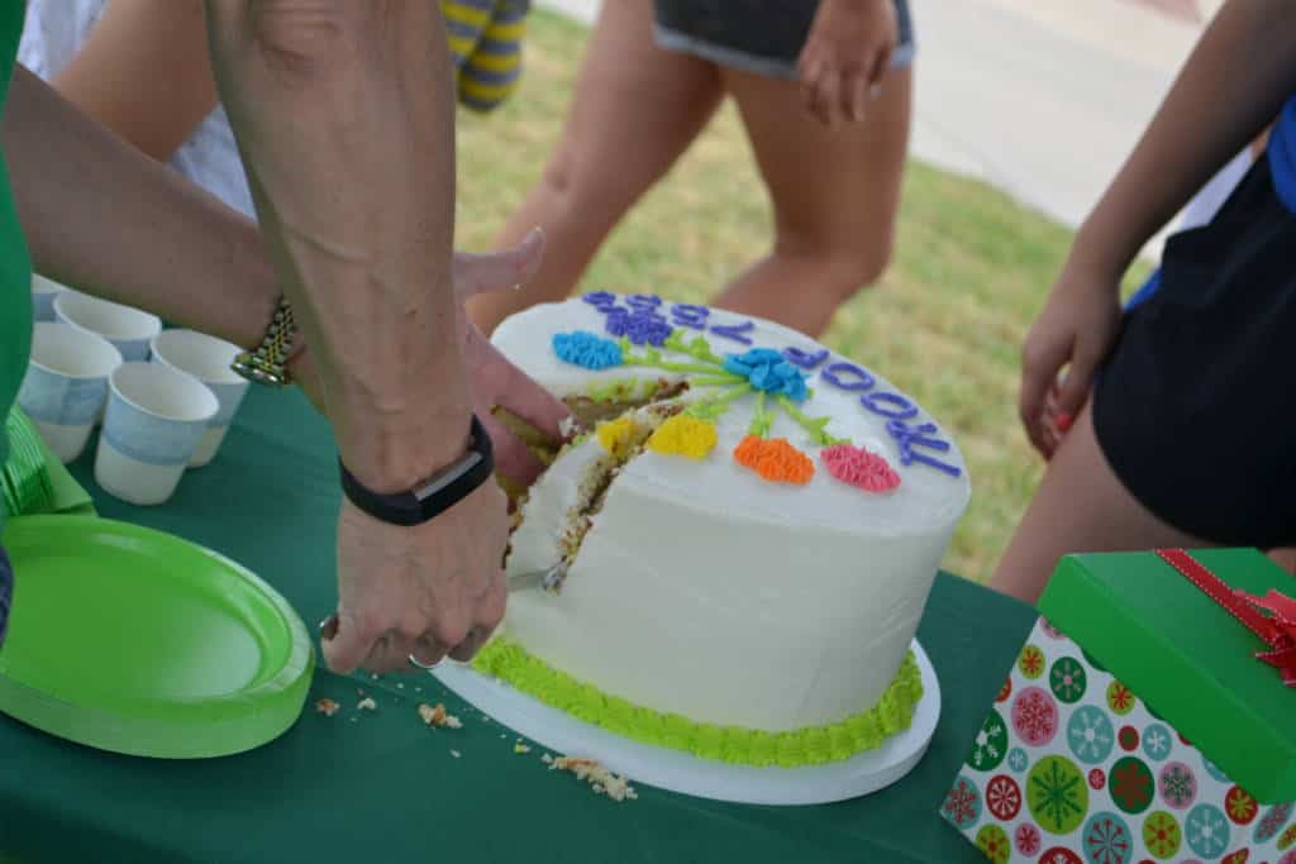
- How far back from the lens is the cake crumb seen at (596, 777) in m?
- approximately 1.27 meters
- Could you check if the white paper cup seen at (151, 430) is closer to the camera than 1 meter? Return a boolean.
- false
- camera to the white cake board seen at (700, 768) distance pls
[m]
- approximately 1.31 meters
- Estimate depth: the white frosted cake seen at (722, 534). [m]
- approximately 1.28 meters
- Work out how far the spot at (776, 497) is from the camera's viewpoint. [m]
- approximately 1.30 meters
